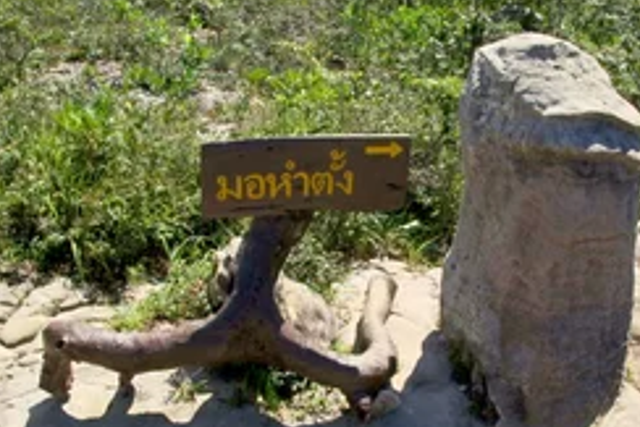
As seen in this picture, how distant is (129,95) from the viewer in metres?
8.43

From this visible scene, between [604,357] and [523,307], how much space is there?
52 cm

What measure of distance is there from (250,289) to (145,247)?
175 centimetres

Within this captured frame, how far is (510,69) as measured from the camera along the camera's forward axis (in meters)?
4.97

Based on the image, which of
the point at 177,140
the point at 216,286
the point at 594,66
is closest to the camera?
the point at 594,66

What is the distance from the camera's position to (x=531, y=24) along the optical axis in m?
9.74

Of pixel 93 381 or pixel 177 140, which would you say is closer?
pixel 93 381

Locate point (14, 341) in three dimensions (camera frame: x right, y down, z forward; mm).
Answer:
(-1728, 732, 6143)

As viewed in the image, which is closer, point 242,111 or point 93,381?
point 93,381

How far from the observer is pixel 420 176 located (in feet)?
24.7

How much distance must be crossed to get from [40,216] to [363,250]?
2.05 meters

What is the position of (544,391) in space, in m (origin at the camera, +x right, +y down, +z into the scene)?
(1.10, 0.87, 5.18)

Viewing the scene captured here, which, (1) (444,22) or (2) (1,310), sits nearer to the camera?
(2) (1,310)

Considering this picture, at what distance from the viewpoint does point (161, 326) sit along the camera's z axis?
5.73 meters

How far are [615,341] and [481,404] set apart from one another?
0.74 m

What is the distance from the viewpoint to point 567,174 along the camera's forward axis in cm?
477

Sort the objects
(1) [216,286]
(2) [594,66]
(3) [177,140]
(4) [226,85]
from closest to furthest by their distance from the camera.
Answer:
(2) [594,66] → (1) [216,286] → (3) [177,140] → (4) [226,85]

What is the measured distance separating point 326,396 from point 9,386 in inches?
67.1

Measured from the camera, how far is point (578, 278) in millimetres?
4995

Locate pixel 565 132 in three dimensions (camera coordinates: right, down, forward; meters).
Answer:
(1.07, -0.35, 4.68)

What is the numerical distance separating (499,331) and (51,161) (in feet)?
10.9

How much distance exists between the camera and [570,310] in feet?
16.6

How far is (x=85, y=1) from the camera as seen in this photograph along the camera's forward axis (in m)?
11.7
